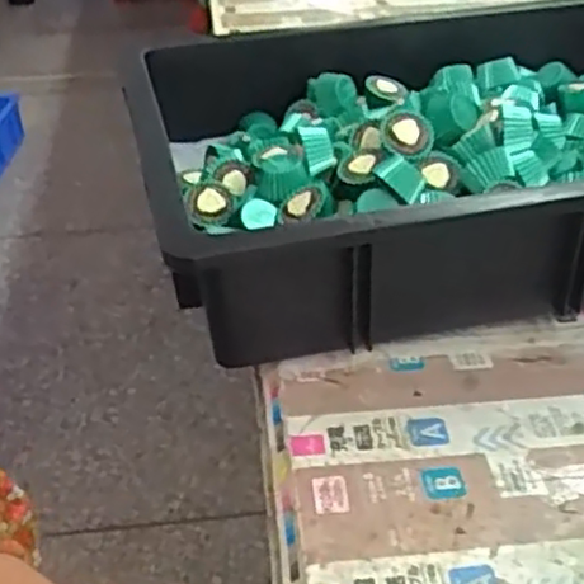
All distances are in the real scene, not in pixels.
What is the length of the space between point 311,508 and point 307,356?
0.107 m

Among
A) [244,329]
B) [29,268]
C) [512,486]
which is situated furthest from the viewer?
[29,268]

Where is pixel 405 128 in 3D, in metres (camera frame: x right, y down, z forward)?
(0.070, -0.098, 0.521)

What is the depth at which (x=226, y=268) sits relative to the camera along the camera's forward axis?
40.6 cm

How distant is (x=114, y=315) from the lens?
1952mm

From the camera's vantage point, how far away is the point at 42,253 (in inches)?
84.72

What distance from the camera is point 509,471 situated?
40.6 cm

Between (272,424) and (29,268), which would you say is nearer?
(272,424)

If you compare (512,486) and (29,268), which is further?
(29,268)

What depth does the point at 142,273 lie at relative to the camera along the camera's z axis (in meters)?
2.055

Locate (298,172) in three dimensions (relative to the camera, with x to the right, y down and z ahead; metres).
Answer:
(0.005, -0.071, 0.517)

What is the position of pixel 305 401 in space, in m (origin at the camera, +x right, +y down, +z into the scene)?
(0.008, 0.060, 0.456)

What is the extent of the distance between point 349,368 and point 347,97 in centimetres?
24.9

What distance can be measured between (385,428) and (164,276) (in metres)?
1.630

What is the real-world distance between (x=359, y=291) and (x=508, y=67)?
277mm

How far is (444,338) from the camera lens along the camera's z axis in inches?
19.34

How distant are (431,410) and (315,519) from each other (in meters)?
0.095

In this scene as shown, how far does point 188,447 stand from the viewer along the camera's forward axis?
1542 mm

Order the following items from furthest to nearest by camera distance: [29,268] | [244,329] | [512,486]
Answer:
[29,268], [244,329], [512,486]

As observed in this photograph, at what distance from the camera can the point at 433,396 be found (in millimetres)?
452

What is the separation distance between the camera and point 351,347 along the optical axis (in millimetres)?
475

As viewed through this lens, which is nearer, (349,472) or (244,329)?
(349,472)

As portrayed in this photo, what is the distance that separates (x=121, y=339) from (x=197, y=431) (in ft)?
1.190
